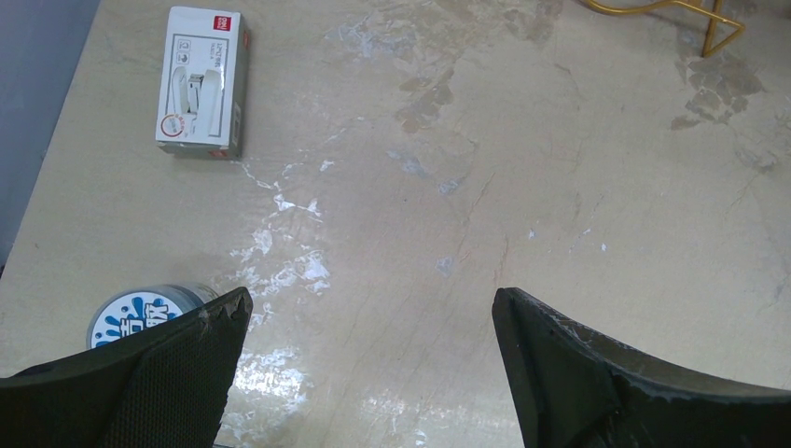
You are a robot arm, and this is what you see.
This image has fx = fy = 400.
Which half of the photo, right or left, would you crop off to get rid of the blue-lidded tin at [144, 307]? left
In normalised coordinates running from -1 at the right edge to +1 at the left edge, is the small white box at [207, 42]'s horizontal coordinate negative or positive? positive
